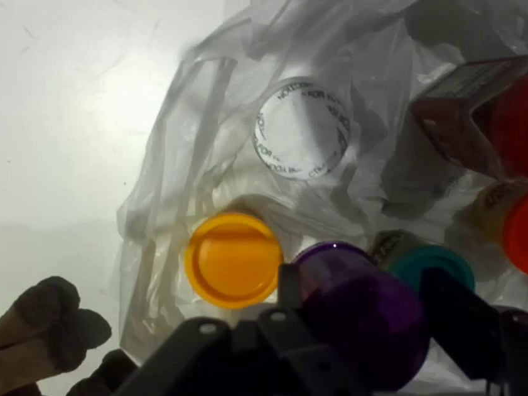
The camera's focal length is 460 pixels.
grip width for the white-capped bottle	4.0 centimeters.
